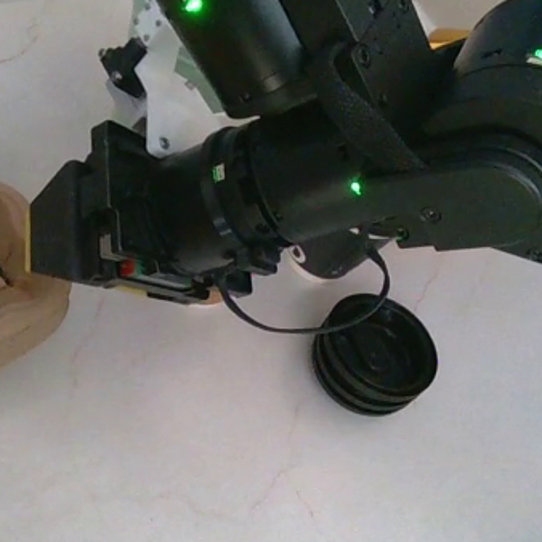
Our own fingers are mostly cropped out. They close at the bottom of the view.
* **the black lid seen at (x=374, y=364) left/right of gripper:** right
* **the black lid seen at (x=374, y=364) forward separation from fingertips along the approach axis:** 0.337 metres
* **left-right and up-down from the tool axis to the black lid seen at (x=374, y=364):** 0.098 metres right / 0.178 metres down
